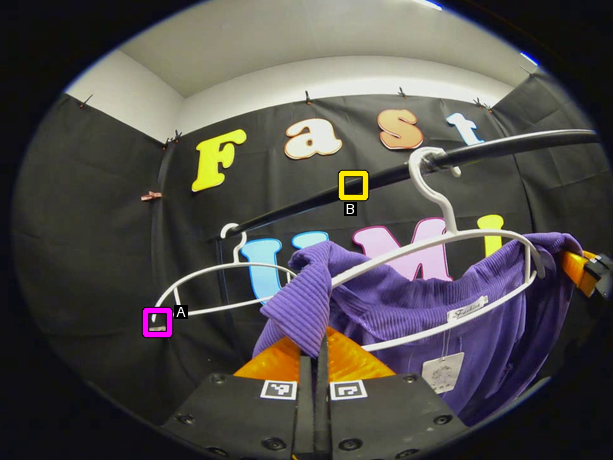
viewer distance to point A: 0.67 metres
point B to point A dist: 1.04 metres
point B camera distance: 0.22 metres
